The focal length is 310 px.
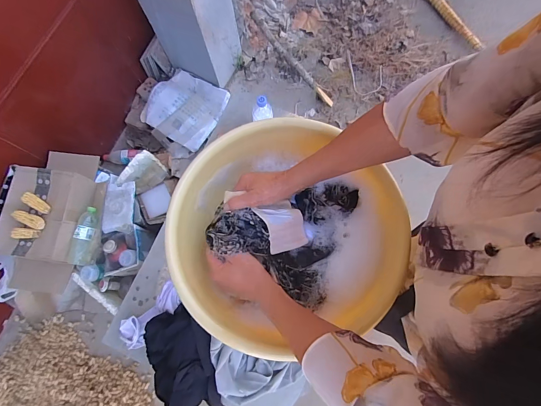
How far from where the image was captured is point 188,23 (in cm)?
130.0

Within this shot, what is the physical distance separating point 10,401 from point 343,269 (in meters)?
1.59

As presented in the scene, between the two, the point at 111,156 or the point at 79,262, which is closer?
the point at 79,262

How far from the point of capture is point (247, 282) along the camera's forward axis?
45.5cm

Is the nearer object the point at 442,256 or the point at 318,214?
the point at 442,256

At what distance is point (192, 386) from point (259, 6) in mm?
1724

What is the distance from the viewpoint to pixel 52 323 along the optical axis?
1341mm

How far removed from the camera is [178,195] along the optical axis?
1.704ft

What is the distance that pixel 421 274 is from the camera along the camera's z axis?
1.203 ft

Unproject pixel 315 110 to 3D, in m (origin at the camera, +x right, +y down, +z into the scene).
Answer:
(0.231, -0.476, 1.595)

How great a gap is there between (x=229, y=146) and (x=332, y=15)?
5.346ft

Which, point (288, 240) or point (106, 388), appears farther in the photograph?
point (106, 388)

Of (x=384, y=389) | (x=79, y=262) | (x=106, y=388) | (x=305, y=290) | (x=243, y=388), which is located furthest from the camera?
(x=106, y=388)

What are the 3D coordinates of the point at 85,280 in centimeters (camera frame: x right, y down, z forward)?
(-68.5, 28.9, 111.9)

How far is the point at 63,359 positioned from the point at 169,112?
1211 mm

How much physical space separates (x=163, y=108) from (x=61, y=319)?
109.0 cm

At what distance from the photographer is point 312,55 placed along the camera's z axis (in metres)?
1.65

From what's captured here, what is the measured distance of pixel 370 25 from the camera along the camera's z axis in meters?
1.75

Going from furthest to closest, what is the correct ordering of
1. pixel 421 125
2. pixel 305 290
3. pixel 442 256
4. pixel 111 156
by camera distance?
pixel 111 156
pixel 305 290
pixel 421 125
pixel 442 256

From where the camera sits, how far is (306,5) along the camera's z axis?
180.2cm

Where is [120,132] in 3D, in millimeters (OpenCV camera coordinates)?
(-782, -366, 1580)

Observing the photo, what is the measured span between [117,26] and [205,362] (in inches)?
56.75

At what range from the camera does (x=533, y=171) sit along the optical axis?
0.718ft
